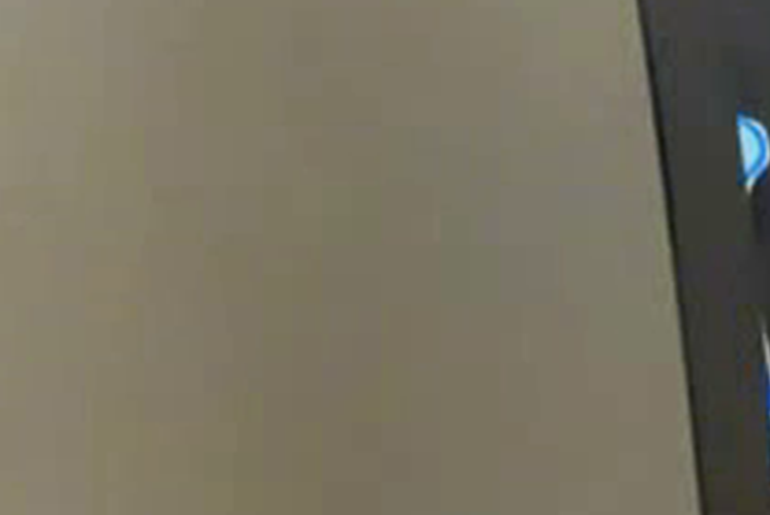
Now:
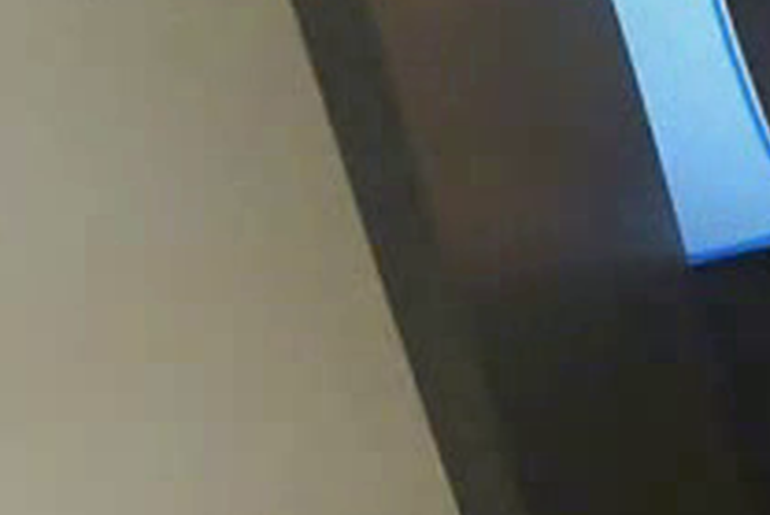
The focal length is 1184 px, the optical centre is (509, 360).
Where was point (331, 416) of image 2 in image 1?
out of view
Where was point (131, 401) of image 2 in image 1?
out of view
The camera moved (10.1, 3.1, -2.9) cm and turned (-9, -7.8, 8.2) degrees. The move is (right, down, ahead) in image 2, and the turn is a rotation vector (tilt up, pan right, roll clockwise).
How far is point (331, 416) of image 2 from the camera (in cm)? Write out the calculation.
Same point in image 1: out of view, so can't triangulate
Estimated depth ~ 27.4 cm
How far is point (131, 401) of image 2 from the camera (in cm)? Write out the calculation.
Same point in image 1: out of view, so can't triangulate
Estimated depth ~ 28.6 cm
